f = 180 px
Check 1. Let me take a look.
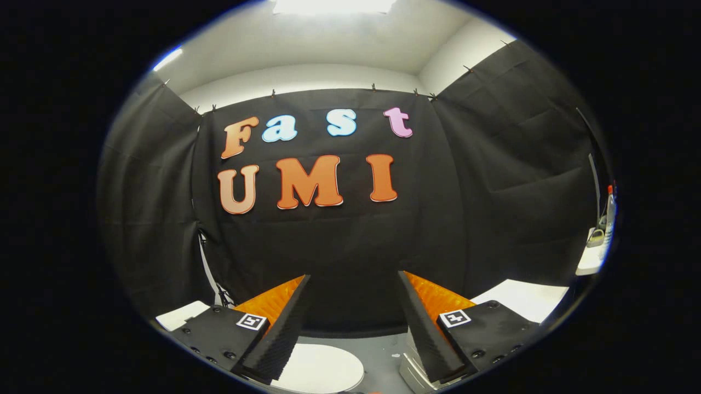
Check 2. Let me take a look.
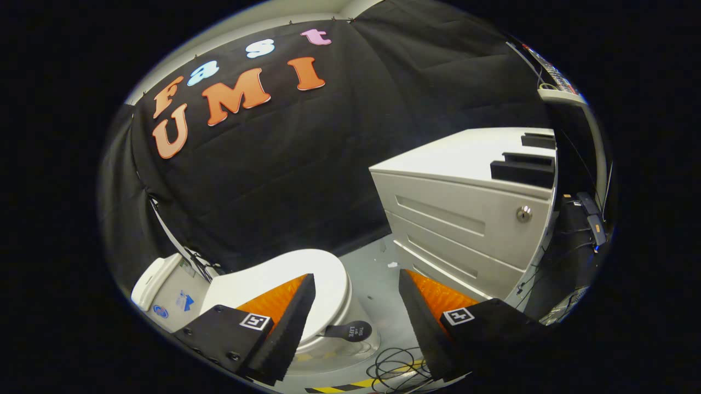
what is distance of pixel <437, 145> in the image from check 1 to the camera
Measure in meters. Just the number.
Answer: 1.189
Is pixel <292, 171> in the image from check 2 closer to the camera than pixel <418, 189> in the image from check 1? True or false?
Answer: true
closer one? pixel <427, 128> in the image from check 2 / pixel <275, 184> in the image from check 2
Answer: pixel <275, 184> in the image from check 2
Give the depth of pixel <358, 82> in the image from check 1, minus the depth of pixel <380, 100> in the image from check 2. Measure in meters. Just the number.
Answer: 0.514
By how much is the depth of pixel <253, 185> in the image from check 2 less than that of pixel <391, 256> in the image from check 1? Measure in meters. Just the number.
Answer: 0.246
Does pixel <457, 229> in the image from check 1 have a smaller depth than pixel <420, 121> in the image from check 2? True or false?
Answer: false
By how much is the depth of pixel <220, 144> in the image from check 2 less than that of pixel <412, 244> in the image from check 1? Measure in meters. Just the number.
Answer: 0.418
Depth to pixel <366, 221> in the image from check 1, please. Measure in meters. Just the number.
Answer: 1.081
